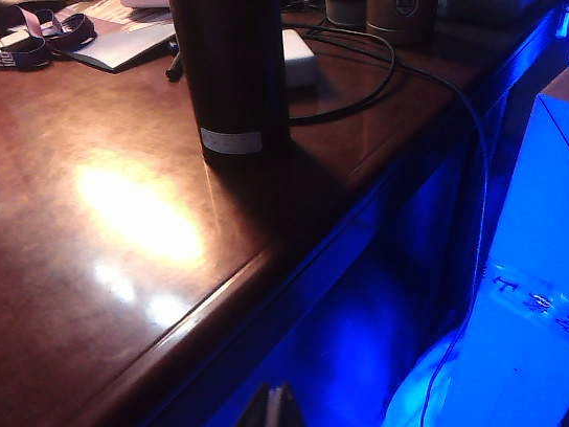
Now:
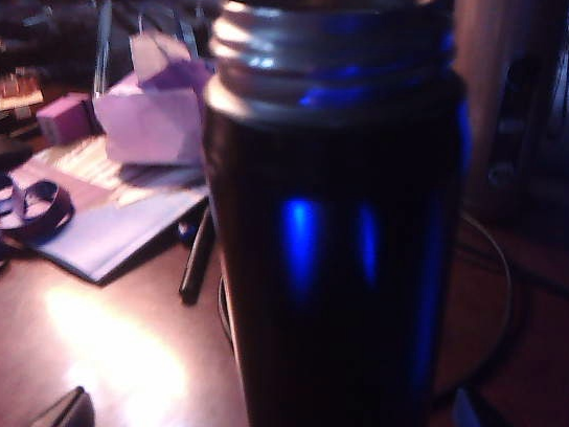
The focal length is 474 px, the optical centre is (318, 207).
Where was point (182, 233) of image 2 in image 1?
[171, 46]
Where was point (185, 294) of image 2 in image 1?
[170, 74]
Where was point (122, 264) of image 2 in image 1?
[130, 60]
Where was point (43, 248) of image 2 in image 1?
[75, 54]
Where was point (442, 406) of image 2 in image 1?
[322, 120]
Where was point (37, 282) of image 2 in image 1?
[71, 71]
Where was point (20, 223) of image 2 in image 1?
[58, 37]
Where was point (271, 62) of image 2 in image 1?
out of view
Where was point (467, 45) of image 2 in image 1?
out of view
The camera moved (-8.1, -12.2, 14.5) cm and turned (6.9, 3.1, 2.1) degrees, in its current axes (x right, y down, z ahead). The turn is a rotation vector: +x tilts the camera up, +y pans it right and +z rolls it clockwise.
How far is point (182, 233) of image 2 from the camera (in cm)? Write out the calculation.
In image 1: (171, 46)
Lens distortion: small
Without the rotation = (171, 46) rotated by (-6.9, -3.1, -2.1) degrees = (143, 111)
Shift in y = 111 - 233 = -122 px
Pixels from centre = 111 - 207 = -96 px
Depth = (focal length · move down - pixels from centre · move ahead) / shift = (474 · (-12.2) - (-96) · 14.5) / (-122) = (-5782.8 - (-1392)) / (-122) = -4390.8 / (-122) = 36.0 cm
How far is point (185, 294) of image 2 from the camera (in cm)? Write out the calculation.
In image 1: (170, 74)
Lens distortion: small
Without the rotation = (170, 74) rotated by (-6.9, -3.1, -2.1) degrees = (142, 138)
Shift in y = 138 - 294 = -156 px
Pixels from centre = 138 - 207 = -69 px
Depth = (focal length · move down - pixels from centre · move ahead) / shift = (474 · (-12.2) - (-69) · 14.5) / (-156) = (-5782.8 - (-1000.5)) / (-156) = -4782.3 / (-156) = 30.7 cm
